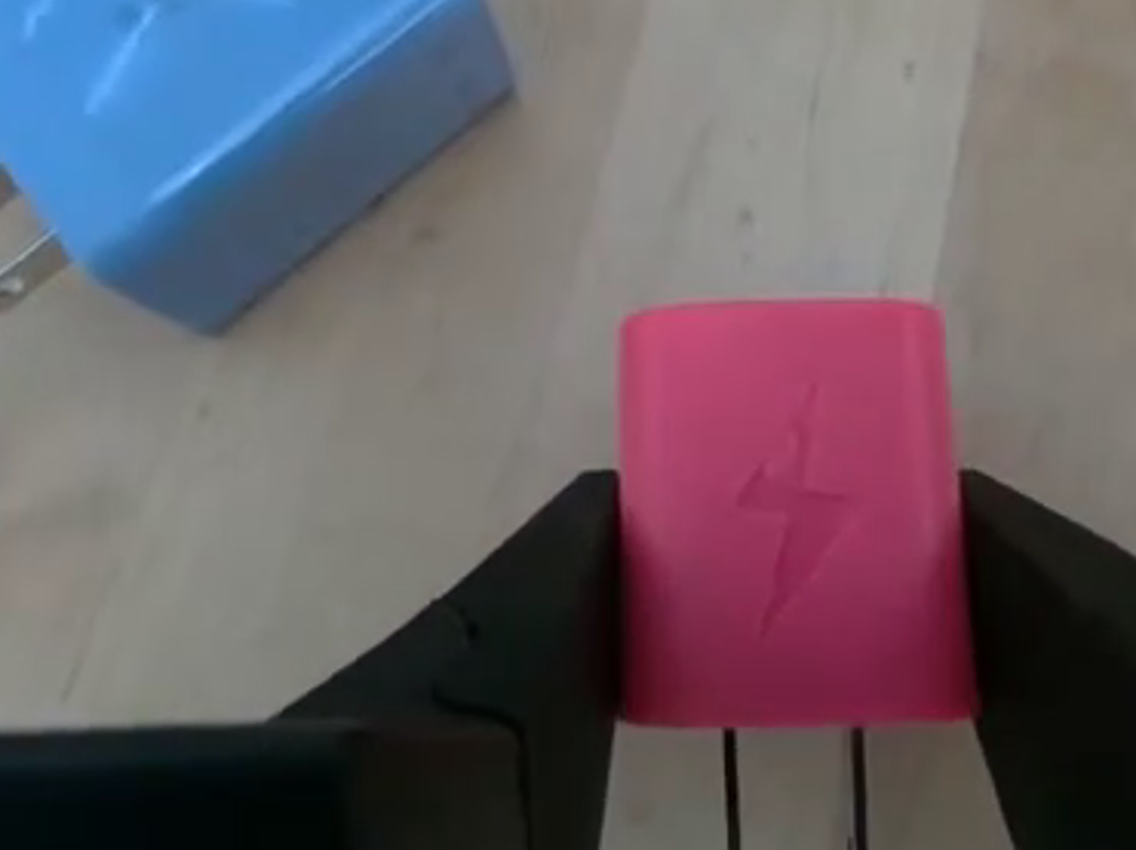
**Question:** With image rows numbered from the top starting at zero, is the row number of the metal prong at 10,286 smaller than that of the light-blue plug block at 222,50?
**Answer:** No.

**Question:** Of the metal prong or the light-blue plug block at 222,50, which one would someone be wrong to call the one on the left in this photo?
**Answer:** The light-blue plug block.

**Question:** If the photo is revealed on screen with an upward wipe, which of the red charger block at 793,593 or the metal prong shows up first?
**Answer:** The red charger block.

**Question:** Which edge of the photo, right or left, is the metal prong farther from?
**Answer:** Right.

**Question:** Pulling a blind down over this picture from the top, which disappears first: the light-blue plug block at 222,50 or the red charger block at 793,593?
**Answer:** The light-blue plug block.

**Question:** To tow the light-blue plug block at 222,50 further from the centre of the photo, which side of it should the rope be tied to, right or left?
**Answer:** Left.

